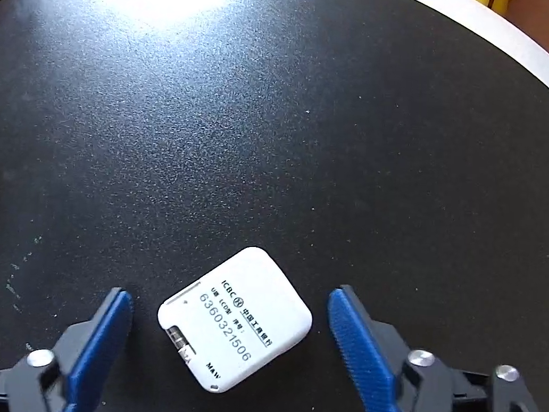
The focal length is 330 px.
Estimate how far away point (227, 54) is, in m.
0.17
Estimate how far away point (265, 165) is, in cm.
14.2
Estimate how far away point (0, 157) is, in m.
0.15
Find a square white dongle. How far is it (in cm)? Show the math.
Location: (235, 319)
Edges: (180, 356), (291, 283)
Size in the image = √((291 - 180)² + (356 - 283)²) = 133 px
Actual size ≈ 4.7 cm
Distance from the camera = focal length × actual size / size in the image = 330 × 4.7 / 133 = 11.7 cm
